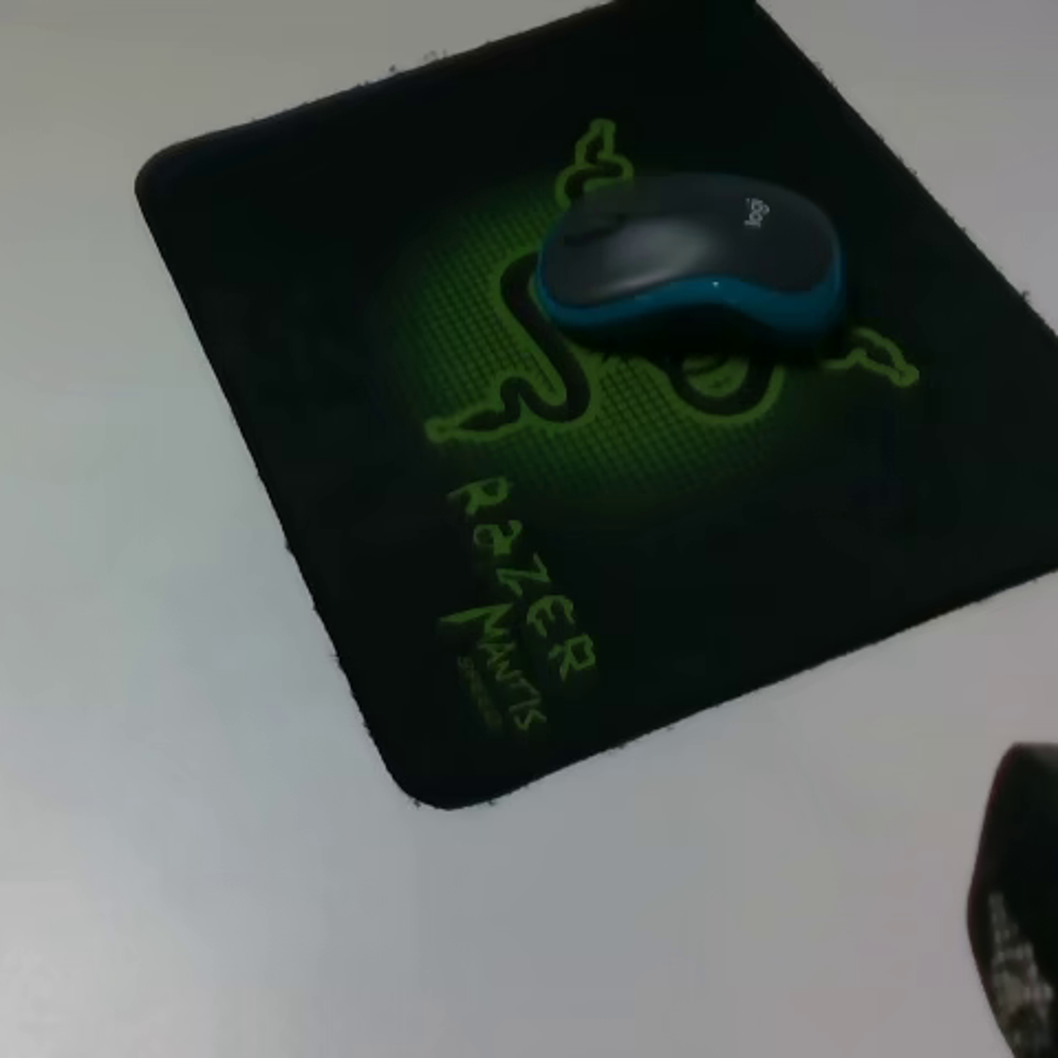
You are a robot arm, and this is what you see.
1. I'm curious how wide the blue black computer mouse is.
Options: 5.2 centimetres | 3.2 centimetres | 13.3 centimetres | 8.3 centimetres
5.2 centimetres
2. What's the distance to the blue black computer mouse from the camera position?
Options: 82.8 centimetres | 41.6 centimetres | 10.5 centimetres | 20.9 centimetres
41.6 centimetres
